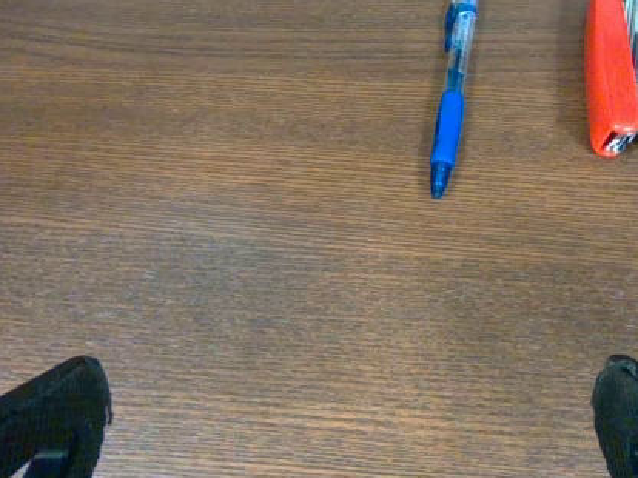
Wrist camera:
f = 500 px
Q: Which way and how far, on each of its three axes, should the hand travel to reach the orange stapler seen at (627,85)? A rough figure will do. Answer in a sentence.
A: You'd move 12 centimetres to the right, 2 centimetres up and 15 centimetres forward.
Q: Along the tool's up/down axis, how far is the blue pen seen at (460,17) from the gripper's pointing line? A rough figure will do. Tell me briefly.
A: Moving 4 centimetres up aligns it.
Q: Relative to the gripper, how far over to the left or right is the blue pen seen at (460,17)? A rough figure will do. Tell me briefly.
A: From here, 6 centimetres to the right.
Q: Robot self-check: advance 30 centimetres in gripper direction; still short of the blue pen seen at (460,17)? Yes or no?
A: no
